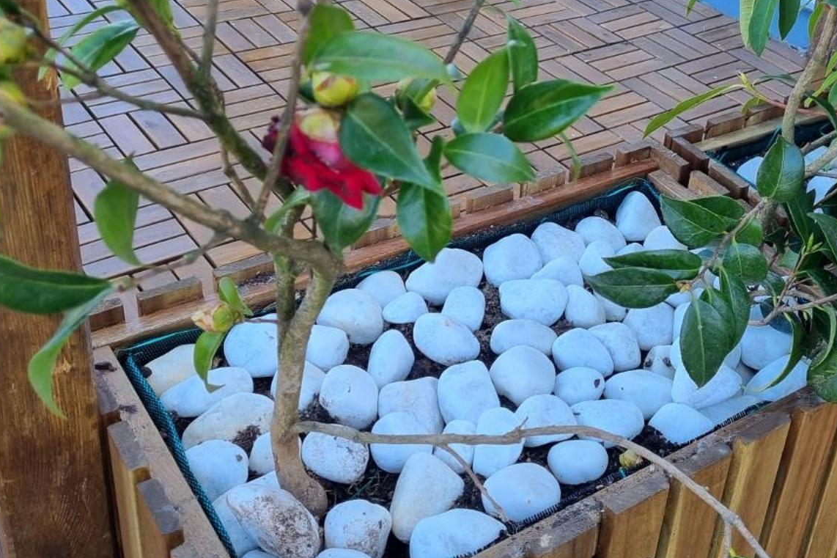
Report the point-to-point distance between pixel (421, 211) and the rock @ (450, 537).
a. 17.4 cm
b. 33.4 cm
b
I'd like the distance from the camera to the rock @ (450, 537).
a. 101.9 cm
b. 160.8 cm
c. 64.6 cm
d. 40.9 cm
a
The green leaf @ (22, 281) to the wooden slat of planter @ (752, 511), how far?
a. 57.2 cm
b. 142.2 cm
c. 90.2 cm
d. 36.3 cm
a
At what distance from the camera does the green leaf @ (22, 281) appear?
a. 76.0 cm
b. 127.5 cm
a
